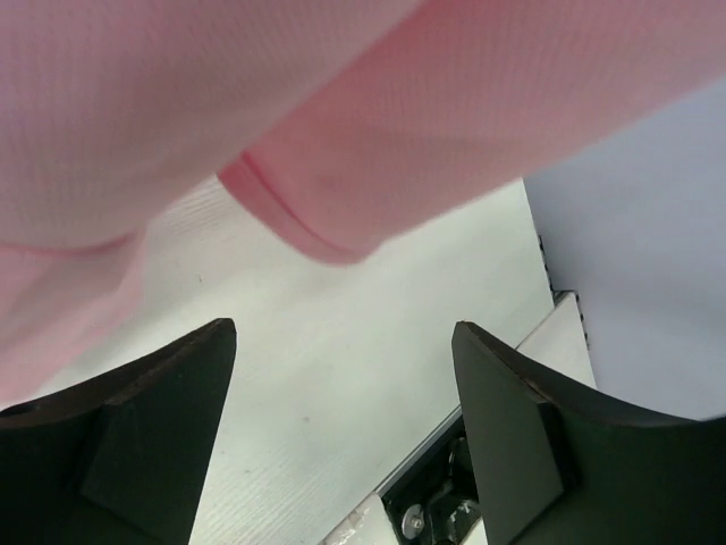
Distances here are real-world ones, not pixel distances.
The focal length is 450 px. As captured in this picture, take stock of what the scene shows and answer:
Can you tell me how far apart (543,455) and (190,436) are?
83mm

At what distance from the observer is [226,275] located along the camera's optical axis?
292 millimetres

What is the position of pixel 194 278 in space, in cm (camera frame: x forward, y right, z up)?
(27.9, -10.3, 0.0)

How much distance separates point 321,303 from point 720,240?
0.427 m

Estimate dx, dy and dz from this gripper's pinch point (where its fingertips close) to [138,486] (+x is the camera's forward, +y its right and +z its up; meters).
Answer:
(-0.063, -0.038, -0.024)

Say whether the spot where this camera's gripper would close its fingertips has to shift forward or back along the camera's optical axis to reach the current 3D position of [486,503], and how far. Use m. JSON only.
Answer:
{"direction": "back", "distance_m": 0.040}

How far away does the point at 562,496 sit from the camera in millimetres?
68

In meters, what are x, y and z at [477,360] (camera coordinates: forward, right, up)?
(0.117, 0.031, -0.021)

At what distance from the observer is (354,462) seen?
0.357 m

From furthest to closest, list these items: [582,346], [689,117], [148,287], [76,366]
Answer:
[582,346], [689,117], [148,287], [76,366]

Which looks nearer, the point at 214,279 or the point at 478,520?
the point at 214,279

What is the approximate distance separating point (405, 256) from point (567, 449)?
336 mm

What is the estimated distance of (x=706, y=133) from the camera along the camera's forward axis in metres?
0.429

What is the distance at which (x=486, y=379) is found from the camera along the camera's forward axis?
10.8 cm

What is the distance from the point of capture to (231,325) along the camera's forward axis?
149 millimetres

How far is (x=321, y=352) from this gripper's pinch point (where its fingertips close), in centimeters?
19.5

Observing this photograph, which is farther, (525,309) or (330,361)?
(525,309)

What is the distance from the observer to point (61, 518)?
0.068 meters

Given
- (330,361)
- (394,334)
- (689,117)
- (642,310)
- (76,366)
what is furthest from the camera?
(642,310)

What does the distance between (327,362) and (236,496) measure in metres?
0.110

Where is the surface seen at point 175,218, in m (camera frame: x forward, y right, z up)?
(0.272, -0.112, 0.037)

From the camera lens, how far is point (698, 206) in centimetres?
45.8

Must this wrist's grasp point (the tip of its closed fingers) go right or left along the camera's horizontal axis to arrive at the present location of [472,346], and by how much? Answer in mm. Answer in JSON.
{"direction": "right", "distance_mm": 37}

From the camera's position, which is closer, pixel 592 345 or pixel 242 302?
pixel 242 302

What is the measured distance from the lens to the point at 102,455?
2.92 inches

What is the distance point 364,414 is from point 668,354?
0.421 m

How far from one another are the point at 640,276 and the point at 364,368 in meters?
0.379
